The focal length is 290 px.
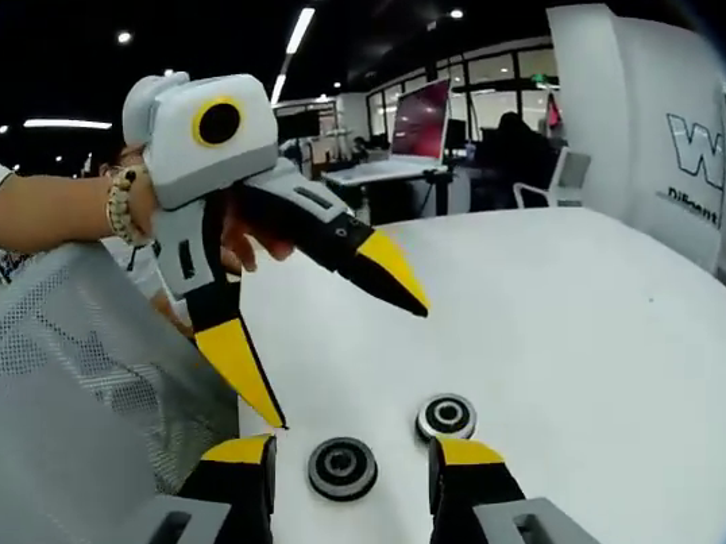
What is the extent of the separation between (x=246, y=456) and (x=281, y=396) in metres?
0.148

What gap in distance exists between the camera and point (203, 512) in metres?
0.042

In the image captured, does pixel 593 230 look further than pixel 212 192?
Yes

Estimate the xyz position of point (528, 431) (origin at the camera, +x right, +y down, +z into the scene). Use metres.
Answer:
(0.123, 0.114, 0.160)

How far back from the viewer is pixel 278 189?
14.9 cm

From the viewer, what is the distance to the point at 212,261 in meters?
0.123

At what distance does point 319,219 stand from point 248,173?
49 millimetres

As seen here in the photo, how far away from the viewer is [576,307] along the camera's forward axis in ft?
0.917

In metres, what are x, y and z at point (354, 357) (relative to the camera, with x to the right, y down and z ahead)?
(-0.008, 0.077, 0.253)

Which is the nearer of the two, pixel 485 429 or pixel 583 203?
pixel 485 429

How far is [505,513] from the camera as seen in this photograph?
1.71 inches

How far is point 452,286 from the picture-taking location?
1.131 feet

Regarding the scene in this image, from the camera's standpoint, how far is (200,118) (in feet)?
0.350

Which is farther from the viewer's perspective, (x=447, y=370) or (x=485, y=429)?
(x=447, y=370)

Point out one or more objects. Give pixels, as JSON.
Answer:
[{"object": "pale beaded bracelet", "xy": [122, 204]}]

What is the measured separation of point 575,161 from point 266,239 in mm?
1651

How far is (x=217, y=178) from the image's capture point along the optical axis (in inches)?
5.13

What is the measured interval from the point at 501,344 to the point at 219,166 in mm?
268
